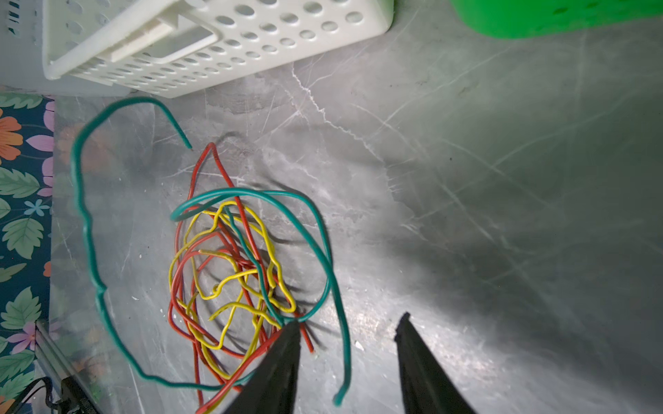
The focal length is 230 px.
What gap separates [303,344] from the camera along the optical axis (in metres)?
0.16

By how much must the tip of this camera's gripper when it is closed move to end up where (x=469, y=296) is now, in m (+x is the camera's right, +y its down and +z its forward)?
(0.063, -0.007, 0.020)

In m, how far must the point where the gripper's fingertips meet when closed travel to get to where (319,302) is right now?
0.06

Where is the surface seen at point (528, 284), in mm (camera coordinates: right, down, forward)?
(84, 35, 104)

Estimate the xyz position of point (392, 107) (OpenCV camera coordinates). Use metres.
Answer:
(0.029, -0.050, 0.133)

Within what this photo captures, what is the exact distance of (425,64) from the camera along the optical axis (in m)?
0.12

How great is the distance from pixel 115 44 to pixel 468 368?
252mm

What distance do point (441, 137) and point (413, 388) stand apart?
10.3cm

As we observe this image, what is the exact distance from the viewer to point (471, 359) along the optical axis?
0.377 ft

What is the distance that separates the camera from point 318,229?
0.517 ft

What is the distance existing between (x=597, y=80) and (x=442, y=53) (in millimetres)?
64

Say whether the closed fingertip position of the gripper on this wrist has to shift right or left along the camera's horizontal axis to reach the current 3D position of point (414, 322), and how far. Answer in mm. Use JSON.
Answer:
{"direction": "right", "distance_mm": 39}

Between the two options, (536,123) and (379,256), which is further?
(379,256)

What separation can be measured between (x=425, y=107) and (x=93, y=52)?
0.629 ft

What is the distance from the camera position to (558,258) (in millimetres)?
100

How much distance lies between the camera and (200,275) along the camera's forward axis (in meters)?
0.22

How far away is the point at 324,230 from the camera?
0.15m

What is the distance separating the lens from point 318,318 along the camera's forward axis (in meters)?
0.16

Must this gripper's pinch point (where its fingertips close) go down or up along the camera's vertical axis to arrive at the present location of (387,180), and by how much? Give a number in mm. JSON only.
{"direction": "up", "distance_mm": 62}

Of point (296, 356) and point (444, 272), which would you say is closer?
point (296, 356)

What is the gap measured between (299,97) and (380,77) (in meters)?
0.06

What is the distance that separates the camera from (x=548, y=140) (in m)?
0.10

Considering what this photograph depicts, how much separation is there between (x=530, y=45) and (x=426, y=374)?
13.2cm

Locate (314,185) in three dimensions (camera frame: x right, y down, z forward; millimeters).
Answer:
(-19, -11, 160)
